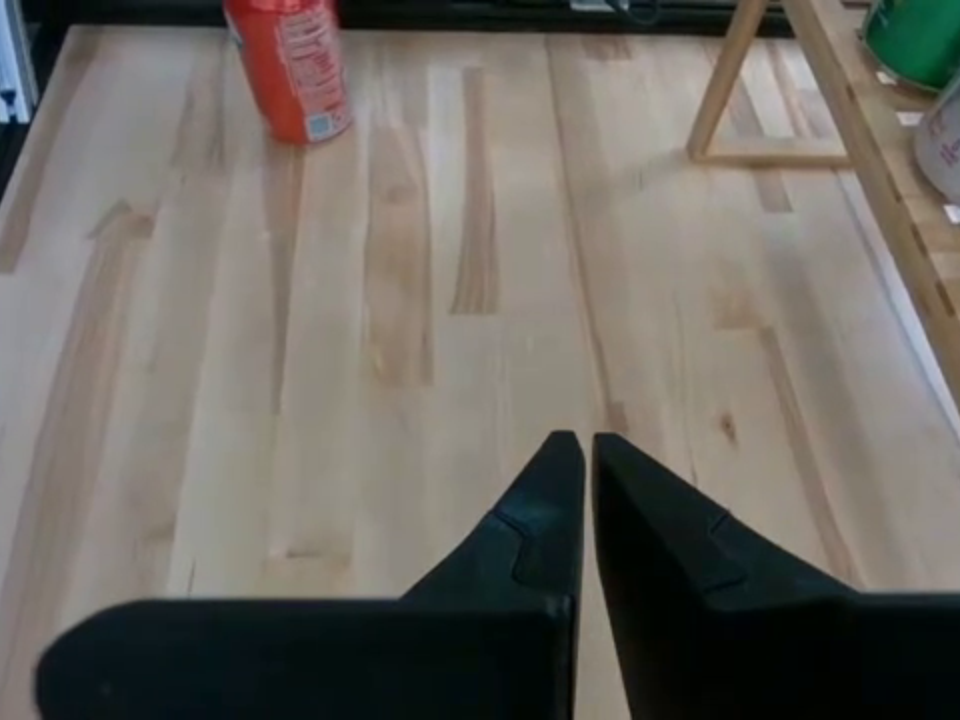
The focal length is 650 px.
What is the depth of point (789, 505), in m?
0.363
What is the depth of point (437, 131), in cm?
47.9
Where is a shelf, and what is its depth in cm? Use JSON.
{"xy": [933, 261], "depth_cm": 24.2}
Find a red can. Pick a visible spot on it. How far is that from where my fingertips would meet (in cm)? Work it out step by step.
Where the fingertips would meet: pixel (600, 465), depth ≈ 10.9 cm
Red can: pixel (293, 65), depth ≈ 39.7 cm
Ahead = object depth − fingertip depth = 39.7 − 10.9 = 28.8 cm
Right of the fingertips ≈ -16.1 cm
Down from the fingertips ≈ -19.6 cm
Total distance = √(ahead² + right² + down²) = √(28.8² + (-16.1)² + (-19.6)²) = 38.4 cm
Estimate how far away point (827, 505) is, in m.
0.365
